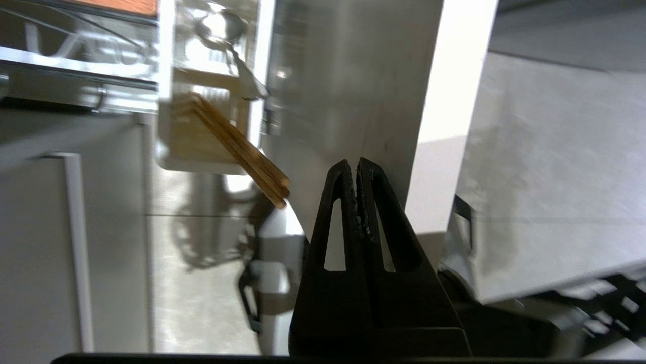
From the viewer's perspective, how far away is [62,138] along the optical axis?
0.435 metres
